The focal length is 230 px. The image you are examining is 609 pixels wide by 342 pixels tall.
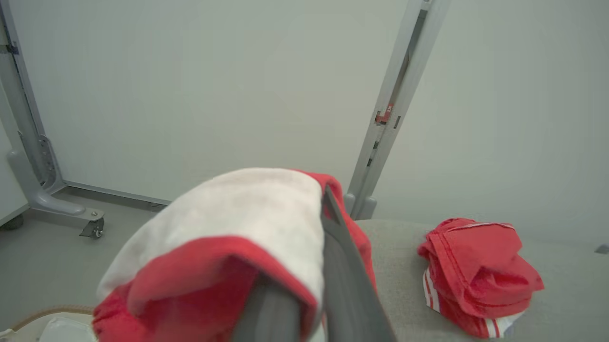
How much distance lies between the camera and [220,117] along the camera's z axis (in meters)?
0.679

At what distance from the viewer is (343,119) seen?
66.5cm

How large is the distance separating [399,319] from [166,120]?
765 millimetres

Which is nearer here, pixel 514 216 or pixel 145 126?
pixel 145 126

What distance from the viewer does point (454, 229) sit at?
1.008 ft

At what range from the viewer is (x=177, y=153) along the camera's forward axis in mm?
742

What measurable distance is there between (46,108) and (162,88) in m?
0.424

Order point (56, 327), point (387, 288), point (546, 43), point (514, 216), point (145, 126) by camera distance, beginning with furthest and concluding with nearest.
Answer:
1. point (514, 216)
2. point (145, 126)
3. point (546, 43)
4. point (56, 327)
5. point (387, 288)

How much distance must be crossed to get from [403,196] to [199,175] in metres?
0.687

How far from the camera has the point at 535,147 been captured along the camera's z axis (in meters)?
0.664

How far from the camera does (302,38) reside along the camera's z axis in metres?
0.570

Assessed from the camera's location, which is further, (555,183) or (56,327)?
(555,183)

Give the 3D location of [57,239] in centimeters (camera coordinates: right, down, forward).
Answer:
(-79.7, 16.6, 70.7)

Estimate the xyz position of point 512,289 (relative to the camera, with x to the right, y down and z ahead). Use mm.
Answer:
(223, 111, 243)

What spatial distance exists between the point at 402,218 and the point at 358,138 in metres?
0.342

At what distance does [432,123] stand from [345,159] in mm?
263

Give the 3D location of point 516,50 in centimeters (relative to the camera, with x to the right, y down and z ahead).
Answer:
(51.7, -33.8, 54.6)

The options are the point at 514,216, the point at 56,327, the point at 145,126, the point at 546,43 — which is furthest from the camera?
the point at 514,216

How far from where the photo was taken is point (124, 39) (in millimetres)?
585

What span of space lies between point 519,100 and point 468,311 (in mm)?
649

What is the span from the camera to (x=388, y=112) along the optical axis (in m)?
0.657

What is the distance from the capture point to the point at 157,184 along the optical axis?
31.66 inches
